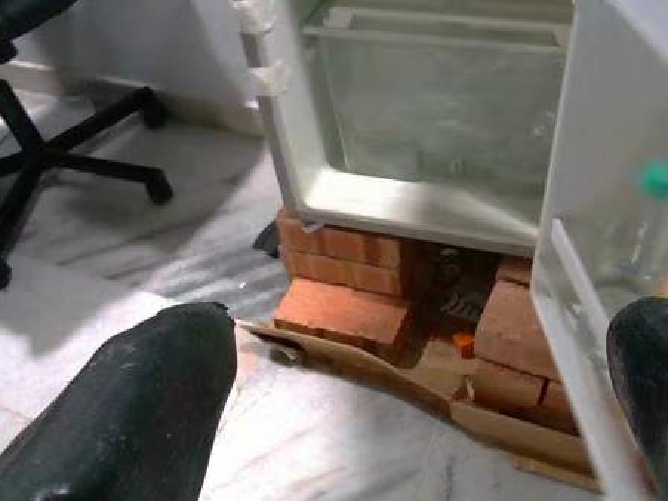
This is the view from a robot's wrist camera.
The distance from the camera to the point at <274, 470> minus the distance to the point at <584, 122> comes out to 37.2 cm.
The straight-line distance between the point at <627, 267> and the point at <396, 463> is 45.7 cm.
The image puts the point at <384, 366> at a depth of 84.1 cm.
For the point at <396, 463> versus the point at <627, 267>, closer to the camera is the point at <627, 267>.
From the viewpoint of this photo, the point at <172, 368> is 7.7 cm away.
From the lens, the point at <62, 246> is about 122.4 cm away.
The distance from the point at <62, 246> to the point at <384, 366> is 73.2 cm.
